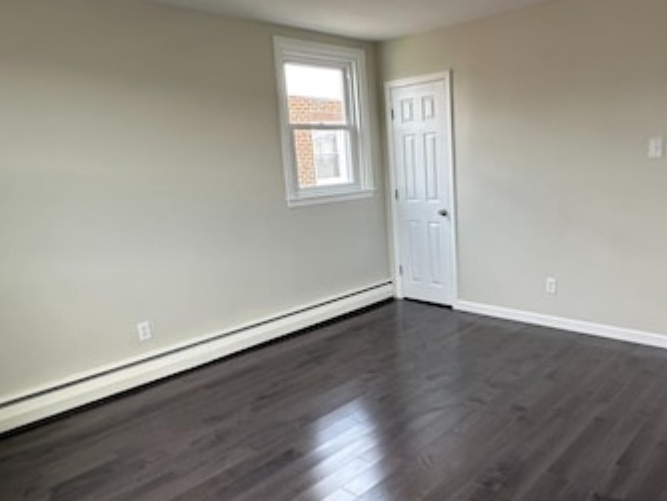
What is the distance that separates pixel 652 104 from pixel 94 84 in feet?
11.5

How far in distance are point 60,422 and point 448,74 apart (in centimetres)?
372

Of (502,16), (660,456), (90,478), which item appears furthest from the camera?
(502,16)

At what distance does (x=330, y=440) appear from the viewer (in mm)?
2650

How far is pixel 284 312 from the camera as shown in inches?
172

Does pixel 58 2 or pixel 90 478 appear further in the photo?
pixel 58 2

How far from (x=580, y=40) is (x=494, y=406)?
2.57 meters

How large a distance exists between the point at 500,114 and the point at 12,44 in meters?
3.19

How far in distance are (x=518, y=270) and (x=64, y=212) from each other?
3.24 m

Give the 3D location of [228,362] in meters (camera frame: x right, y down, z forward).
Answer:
(-0.73, 0.83, 3.89)

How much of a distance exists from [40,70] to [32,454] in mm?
2081

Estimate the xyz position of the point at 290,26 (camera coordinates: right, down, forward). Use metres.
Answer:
(-0.29, -1.75, 4.22)

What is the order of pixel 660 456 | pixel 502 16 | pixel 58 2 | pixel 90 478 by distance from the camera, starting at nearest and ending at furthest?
pixel 660 456
pixel 90 478
pixel 58 2
pixel 502 16

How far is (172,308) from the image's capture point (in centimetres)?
375

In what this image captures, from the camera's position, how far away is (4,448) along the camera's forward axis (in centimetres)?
296

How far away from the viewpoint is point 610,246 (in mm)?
3527

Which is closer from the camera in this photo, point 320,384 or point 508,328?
point 320,384

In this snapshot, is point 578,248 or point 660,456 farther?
point 578,248

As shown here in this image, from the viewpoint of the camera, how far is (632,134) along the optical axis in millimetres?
3297

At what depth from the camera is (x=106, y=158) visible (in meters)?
3.42

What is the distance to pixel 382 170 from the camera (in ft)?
16.5

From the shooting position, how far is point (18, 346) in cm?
317

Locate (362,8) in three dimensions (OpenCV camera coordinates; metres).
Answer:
(0.24, -1.69, 3.70)
